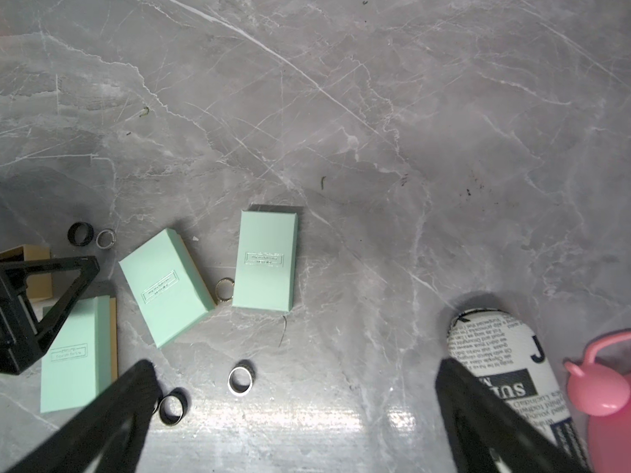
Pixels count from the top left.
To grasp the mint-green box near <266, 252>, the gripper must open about 2 inches.
